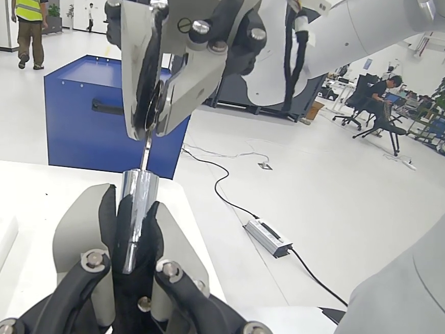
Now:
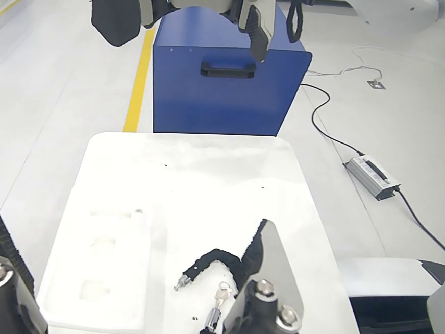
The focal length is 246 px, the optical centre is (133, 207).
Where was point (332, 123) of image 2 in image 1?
[232, 192]
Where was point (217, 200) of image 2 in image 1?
hidden
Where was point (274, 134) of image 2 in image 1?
[167, 177]
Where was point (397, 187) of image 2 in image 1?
[290, 246]
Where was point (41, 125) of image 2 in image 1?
out of view
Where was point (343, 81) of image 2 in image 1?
[238, 162]
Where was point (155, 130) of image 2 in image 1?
[48, 164]
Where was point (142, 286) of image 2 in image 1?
out of view
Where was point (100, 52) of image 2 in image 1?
[27, 117]
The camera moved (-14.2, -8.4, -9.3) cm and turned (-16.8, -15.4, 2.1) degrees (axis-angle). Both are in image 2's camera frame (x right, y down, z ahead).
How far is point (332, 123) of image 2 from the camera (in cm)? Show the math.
Match in image 1: (232, 192)
Lens distortion: too large to triangulate
Estimated depth ≈ 162.3 cm
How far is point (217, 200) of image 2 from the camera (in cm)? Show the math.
Match in image 1: hidden, so can't triangulate
Estimated depth ≈ 59.2 cm
